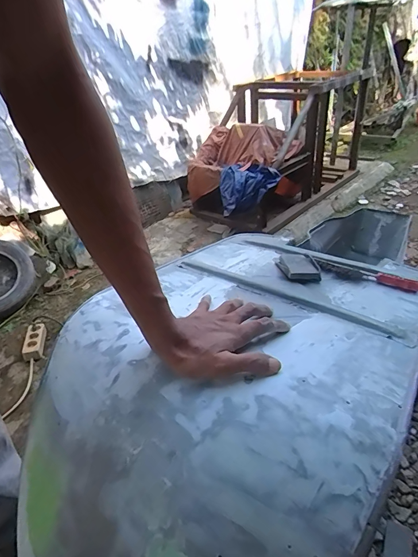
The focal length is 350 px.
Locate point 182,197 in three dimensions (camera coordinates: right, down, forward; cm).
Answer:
(-17.3, -53.7, 231.4)

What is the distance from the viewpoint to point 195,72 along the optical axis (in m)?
2.09

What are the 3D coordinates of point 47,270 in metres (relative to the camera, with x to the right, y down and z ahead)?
(-0.725, -0.037, 1.570)

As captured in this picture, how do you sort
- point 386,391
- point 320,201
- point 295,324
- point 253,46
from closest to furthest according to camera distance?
point 386,391 → point 295,324 → point 320,201 → point 253,46

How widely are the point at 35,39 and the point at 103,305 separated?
0.35 m

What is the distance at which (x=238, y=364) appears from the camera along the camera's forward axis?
1.258 ft

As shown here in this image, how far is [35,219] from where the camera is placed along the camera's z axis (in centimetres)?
169.0

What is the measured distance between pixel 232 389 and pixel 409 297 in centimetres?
38.8

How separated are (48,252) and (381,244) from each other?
1431 mm

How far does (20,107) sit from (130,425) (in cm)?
32.7

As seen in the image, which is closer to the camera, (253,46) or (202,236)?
(202,236)

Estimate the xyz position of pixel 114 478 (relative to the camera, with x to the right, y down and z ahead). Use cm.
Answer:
(-10.1, 21.4, 37.4)

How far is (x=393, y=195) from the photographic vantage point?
86.35 inches

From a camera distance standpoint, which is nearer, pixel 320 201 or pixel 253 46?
pixel 320 201

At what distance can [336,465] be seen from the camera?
319 mm

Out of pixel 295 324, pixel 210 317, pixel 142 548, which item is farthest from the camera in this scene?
pixel 295 324

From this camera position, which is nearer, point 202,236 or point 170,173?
point 202,236

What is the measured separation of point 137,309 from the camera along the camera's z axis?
1.258ft

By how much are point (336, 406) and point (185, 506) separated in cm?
17.8

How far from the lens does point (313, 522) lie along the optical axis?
303 mm

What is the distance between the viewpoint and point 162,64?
6.258 ft

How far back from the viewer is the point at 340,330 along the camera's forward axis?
0.49 m

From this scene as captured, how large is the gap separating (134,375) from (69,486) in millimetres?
143
